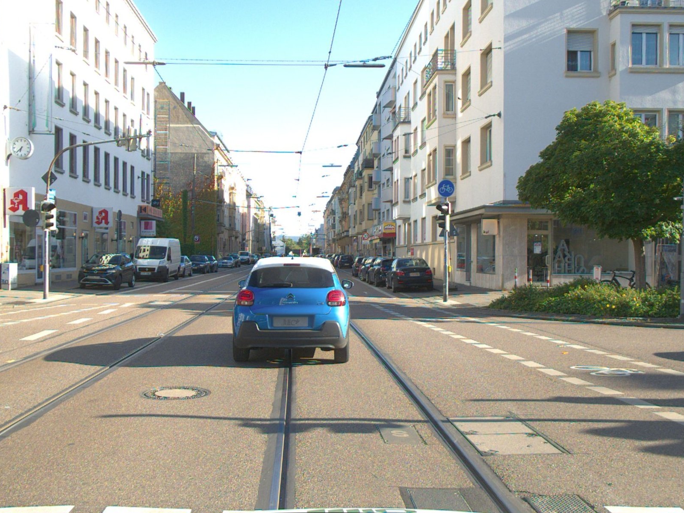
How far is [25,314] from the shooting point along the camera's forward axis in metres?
18.9

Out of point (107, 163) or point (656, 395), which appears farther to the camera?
point (107, 163)

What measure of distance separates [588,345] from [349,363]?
218 inches

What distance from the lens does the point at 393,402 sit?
736cm

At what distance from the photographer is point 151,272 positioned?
3893cm

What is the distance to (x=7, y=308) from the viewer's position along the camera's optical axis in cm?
2022

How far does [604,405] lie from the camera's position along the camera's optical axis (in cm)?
736

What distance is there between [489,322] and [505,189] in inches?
474

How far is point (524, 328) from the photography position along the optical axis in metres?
15.7

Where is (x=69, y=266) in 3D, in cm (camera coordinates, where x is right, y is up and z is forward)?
(-1446, -50, 3624)

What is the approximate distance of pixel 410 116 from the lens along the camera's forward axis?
51841 mm

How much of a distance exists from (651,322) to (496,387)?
10811 mm

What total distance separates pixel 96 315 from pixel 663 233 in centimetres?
1534

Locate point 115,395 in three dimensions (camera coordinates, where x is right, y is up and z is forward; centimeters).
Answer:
(-254, -149, 768)

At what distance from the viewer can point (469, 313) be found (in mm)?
20084

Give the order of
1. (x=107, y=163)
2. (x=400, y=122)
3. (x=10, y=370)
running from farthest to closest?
(x=400, y=122), (x=107, y=163), (x=10, y=370)

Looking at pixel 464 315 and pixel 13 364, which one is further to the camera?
pixel 464 315

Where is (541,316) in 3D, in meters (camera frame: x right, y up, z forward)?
(5.39, -1.55, 18.81)

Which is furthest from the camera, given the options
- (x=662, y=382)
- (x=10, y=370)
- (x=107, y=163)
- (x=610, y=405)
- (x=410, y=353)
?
(x=107, y=163)

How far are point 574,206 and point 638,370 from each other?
35.0ft

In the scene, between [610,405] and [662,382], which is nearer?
[610,405]

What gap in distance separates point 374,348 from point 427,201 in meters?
28.3

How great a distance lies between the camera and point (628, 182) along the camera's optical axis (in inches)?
715
